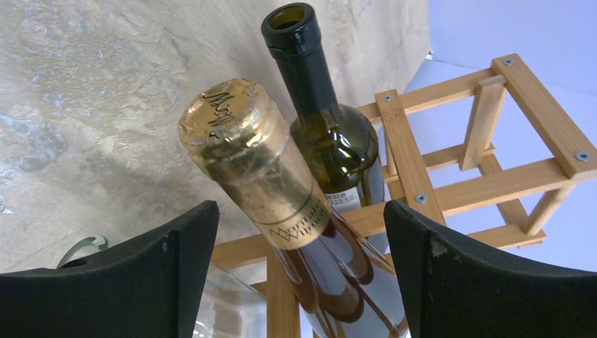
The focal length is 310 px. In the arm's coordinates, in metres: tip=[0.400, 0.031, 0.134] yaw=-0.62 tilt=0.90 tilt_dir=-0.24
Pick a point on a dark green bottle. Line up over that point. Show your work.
Dark green bottle: at (332, 132)
Spot straight below the gripper: (300, 205)
Error right in the image ≈ 0.070 m
Error up in the image ≈ 0.001 m
Image right, in the arm's axes = (cos(yaw), sin(yaw)) = (cos(-0.62), sin(-0.62)) = (0.814, -0.581)
Image up, in the arm's axes = (-sin(yaw), cos(yaw)) = (0.581, 0.814)
Move = error right * image right + error up * image up = 0.070 * (0.814, -0.581) + 0.001 * (0.581, 0.814) = (0.058, -0.040) m
New position = tip + move = (0.400, 0.031) + (0.058, -0.040) = (0.458, -0.009) m
Distance to move = sqrt(0.058^2 + (-0.040)^2) = 0.070 m
Lined up before moving (within 0.02 m)? 0.070 >= 0.02, so no
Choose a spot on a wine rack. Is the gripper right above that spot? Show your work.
Wine rack: at (550, 176)
Spot straight below the gripper: (300, 205)
Error right in the image ≈ 0.149 m
Error up in the image ≈ -0.020 m (as if seen from straight overhead; perspective puts the point's pixel above the landing spot)
Image right, in the arm's axes = (cos(yaw), sin(yaw)) = (cos(-0.62), sin(-0.62)) = (0.814, -0.581)
Image up, in the arm's axes = (-sin(yaw), cos(yaw)) = (0.581, 0.814)
Move = error right * image right + error up * image up = 0.149 * (0.814, -0.581) + (-0.020) * (0.581, 0.814) = (0.110, -0.103) m
New position = tip + move = (0.400, 0.031) + (0.110, -0.103) = (0.510, -0.072) m
Distance to move = sqrt(0.110^2 + (-0.103)^2) = 0.151 m
Lined up (within 0.02 m)? 0.151 >= 0.02, so no
